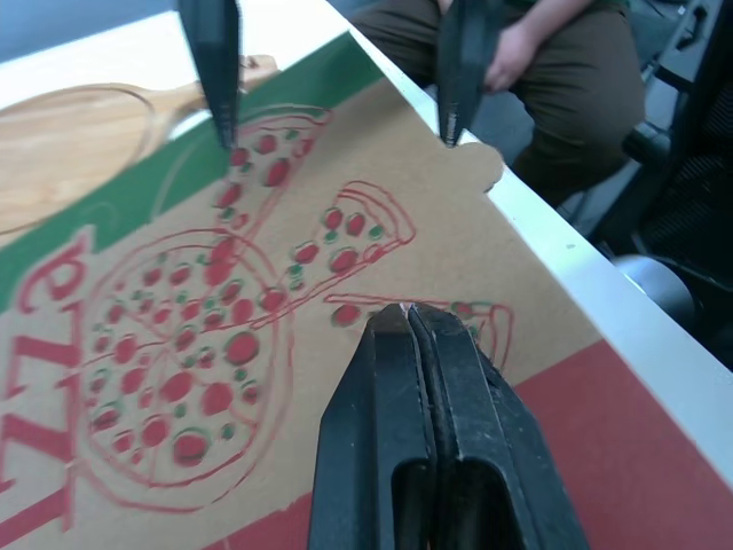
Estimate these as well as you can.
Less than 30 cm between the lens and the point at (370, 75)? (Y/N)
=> Y
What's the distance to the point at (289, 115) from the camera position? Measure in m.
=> 0.177 m from the camera.
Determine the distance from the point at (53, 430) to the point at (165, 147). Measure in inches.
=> Looks like 4.9 in.
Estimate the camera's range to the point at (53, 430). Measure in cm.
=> The point at (53, 430) sits about 14.0 cm away.
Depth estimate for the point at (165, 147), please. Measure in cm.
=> The depth is 20.1 cm.
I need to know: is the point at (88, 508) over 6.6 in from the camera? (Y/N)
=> N
